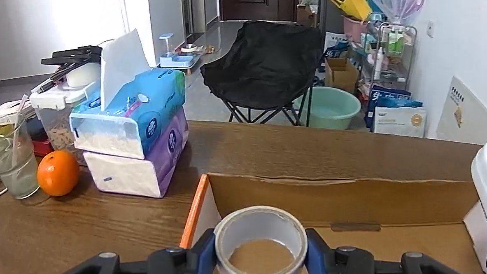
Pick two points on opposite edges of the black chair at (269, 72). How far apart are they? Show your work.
True size ~ 55.4 cm
Edge pixels: (200, 68), (315, 75)
Size in pixels = sqrt((315 - 200)**2 + (75 - 68)**2) = 115 px
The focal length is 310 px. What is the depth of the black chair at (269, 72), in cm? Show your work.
Depth = focal length * true size / size in pixels = 310 * 55.4 / 115 = 149.3 cm
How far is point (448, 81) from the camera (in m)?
1.275
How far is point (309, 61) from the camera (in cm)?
144.9
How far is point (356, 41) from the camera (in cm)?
229.6
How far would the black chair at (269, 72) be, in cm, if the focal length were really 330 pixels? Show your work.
Depth = focal length * true size / size in pixels = 330 * 55.4 / 115 = 159.0 cm
